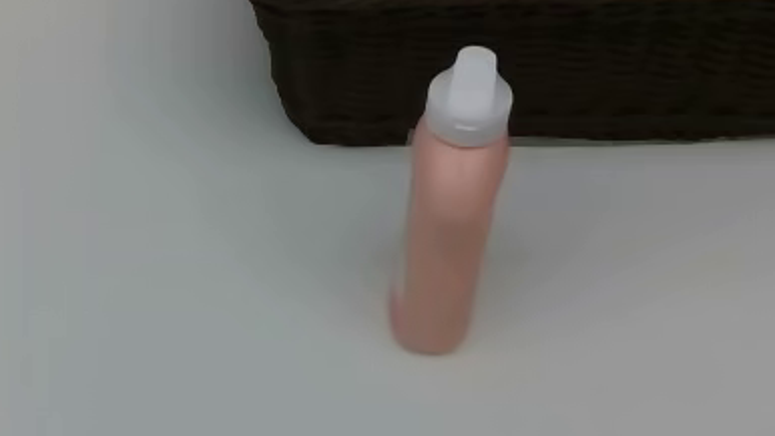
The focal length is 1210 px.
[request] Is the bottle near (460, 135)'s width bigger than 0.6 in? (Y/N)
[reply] Y
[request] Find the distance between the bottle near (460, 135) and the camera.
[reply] Close to 15.4 in.
